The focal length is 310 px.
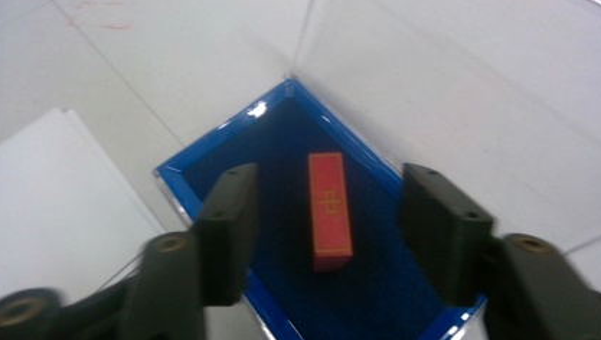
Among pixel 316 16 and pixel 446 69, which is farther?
pixel 316 16

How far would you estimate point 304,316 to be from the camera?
4.67 inches

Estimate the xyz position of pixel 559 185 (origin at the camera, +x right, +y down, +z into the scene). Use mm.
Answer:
(128, 7, 153)

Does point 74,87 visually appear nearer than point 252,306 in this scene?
No

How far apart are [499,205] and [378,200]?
2.48 inches

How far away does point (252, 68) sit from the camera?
0.624 feet

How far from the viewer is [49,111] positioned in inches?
7.15

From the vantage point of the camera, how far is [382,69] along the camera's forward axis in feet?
0.61

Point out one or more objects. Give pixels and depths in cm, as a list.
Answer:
- red block [329, 209]: 9.4 cm
- blue tray [212, 163]: 14.7 cm

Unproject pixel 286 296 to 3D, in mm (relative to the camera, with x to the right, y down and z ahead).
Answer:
(-6, 49, 122)

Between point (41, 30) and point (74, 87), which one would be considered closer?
point (74, 87)

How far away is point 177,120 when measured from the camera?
0.18m

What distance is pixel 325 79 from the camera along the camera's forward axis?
0.18 m

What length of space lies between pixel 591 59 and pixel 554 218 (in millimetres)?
108

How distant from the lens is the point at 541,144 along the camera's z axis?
0.16 m

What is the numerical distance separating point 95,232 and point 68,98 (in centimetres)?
9.0

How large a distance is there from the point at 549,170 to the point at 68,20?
1.009ft

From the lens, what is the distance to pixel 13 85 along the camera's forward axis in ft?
0.63
